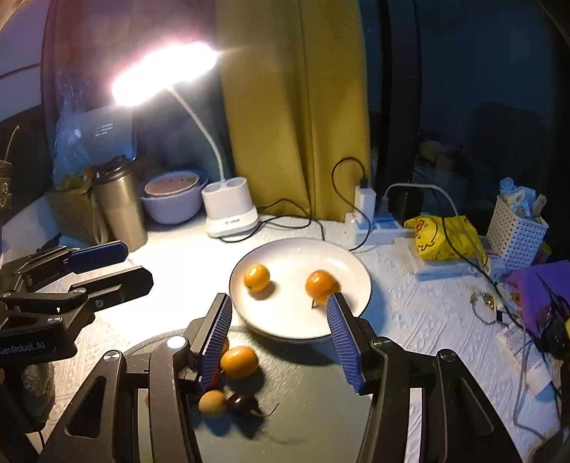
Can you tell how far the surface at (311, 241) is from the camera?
Approximately 35.0 cm.
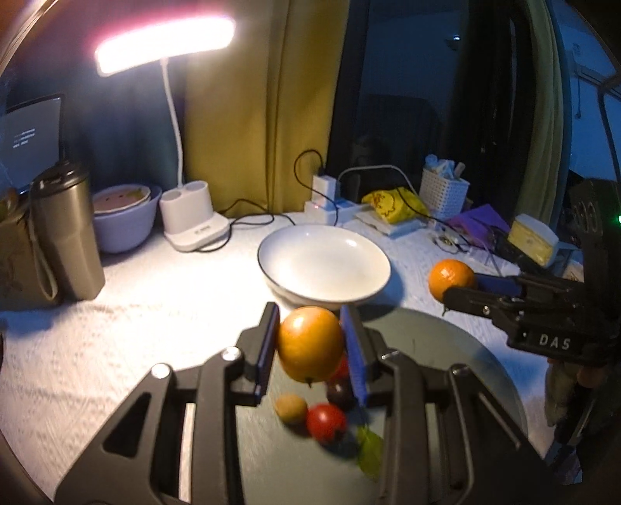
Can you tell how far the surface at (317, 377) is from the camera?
Approximately 9.5 cm.
